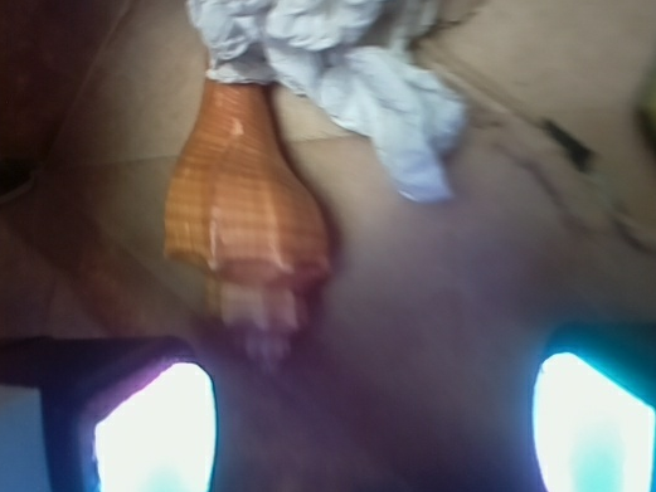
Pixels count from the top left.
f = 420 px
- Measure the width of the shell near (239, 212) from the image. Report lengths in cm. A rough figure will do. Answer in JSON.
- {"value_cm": 3}
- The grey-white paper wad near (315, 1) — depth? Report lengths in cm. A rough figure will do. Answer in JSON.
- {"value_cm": 6}
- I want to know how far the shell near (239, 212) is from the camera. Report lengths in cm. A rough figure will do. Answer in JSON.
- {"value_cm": 8}
